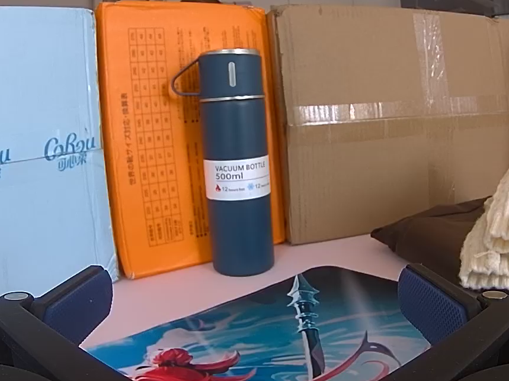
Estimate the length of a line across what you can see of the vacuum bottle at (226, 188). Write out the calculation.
True size ≈ 22.0 cm
Edges: (214, 50), (234, 275)
Size in pixels = √((234 − 214)² + (275 − 50)²) = 226 px
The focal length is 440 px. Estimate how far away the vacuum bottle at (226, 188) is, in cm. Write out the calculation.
Depth = focal length × true size ÷ size in pixels = 440 × 22.0 ÷ 226 = 42.8 cm
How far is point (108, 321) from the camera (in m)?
0.334
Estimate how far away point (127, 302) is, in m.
0.374
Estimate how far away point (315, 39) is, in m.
0.487
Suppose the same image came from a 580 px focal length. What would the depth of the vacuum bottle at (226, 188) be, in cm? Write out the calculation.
Depth = focal length × true size ÷ size in pixels = 580 × 22.0 ÷ 226 = 56.5 cm
